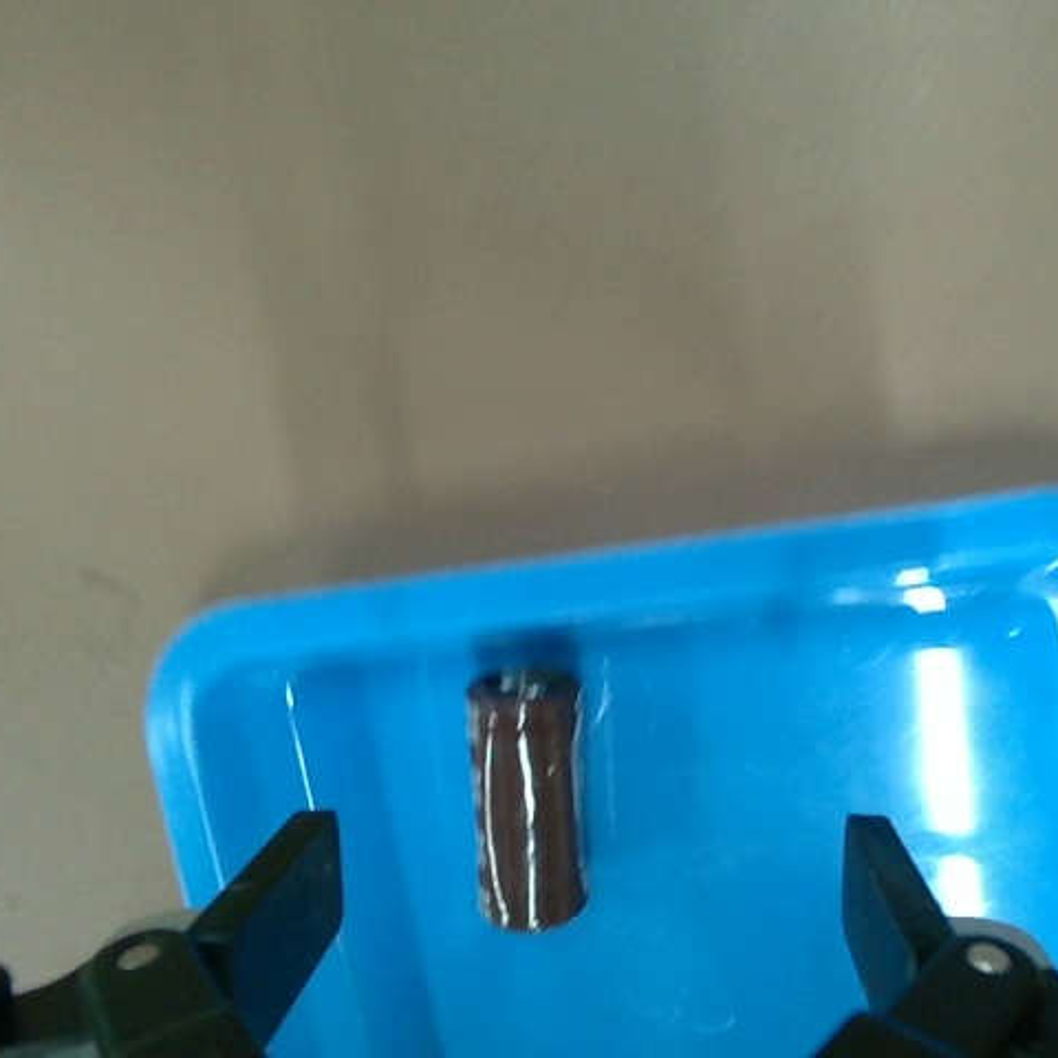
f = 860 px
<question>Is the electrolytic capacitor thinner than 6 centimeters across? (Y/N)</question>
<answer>Y.</answer>
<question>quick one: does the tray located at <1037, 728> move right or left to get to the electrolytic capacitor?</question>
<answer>left</answer>
